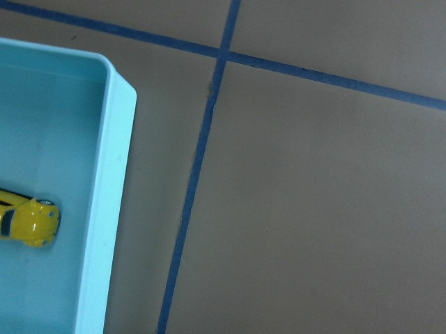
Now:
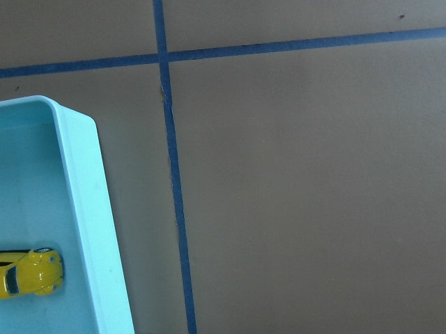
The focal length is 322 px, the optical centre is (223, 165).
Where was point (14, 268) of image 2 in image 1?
[12, 211]
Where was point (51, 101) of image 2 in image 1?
[109, 64]
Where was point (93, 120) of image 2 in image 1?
[136, 92]
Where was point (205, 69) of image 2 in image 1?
[259, 79]
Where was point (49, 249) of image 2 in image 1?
[51, 203]
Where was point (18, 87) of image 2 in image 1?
[74, 37]
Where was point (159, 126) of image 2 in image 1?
[197, 120]
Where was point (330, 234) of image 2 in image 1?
[326, 278]
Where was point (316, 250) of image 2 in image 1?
[307, 288]
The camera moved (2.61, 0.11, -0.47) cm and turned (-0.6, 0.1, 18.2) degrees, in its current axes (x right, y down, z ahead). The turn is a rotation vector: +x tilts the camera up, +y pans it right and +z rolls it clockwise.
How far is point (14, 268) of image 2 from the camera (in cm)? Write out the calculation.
In image 1: (12, 211)
Lens distortion: small
Without the rotation = (12, 211) rotated by (0.6, -0.1, -18.2) degrees = (36, 271)
Parallax in x = 36 − 14 = 22 px
Pixels from centre = 36 − 223 = -187 px
Depth = (focal length × move right − pixels from centre × move ahead) / parallax = (322 × 2.61 − (-187) × (-0.47)) / 22 = (840.42 − 87.89) / 22 = 752.53 / 22 = 34.2 cm
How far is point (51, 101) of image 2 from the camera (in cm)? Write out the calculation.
In image 1: (109, 64)
Lens distortion: small
Without the rotation = (109, 64) rotated by (0.6, -0.1, -18.2) degrees = (82, 101)
Parallax in x = 82 − 51 = 31 px
Pixels from centre = 82 − 223 = -141 px
Depth = (focal length × move right − pixels from centre × move ahead) / parallax = (322 × 2.61 − (-141) × (-0.47)) / 31 = (840.42 − 66.27) / 31 = 774.15 / 31 = 25.0 cm
